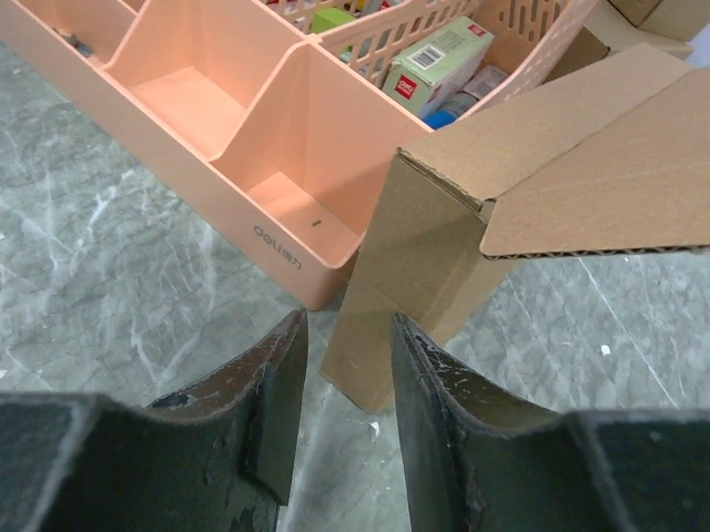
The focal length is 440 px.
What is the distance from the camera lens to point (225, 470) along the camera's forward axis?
0.208 ft

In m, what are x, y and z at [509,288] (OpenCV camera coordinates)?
(0.101, 0.013, 0.281)

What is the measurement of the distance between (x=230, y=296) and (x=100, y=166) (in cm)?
10.7

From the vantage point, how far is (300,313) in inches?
5.63

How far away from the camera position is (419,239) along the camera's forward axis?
12.9cm

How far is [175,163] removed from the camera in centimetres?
22.5

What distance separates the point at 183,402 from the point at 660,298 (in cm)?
36.1

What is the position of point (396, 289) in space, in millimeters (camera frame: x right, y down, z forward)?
(14, 7, 147)

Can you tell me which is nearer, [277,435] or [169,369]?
[277,435]

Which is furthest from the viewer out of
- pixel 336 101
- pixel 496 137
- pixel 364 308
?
pixel 336 101

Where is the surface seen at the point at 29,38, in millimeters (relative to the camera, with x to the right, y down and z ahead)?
(-182, -130, 242)

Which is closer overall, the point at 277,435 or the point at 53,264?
the point at 277,435

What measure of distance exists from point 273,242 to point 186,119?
9.5 cm

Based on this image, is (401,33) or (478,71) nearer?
(401,33)

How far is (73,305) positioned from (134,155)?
0.098 metres

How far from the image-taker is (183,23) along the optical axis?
0.238 m

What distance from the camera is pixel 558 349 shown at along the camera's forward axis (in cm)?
26.6

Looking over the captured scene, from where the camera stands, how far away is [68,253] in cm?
20.7

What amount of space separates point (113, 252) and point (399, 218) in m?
0.158

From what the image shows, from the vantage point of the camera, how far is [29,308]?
0.188 metres

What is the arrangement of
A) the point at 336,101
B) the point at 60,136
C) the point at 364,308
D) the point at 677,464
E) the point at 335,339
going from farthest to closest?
the point at 60,136 > the point at 336,101 > the point at 335,339 > the point at 364,308 > the point at 677,464

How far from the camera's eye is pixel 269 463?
0.087 metres

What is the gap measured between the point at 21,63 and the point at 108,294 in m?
0.173
